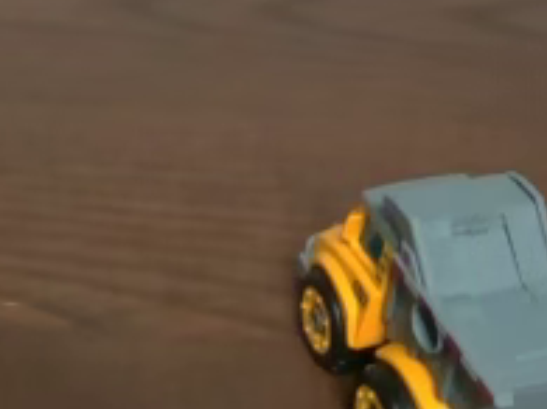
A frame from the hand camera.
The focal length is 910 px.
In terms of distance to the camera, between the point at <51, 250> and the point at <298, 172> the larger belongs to the point at <298, 172>.
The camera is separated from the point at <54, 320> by 32.8 cm.
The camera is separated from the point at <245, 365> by 32.3 cm.
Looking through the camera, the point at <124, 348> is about 32.2 cm away.
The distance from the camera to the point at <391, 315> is 29.2 cm.
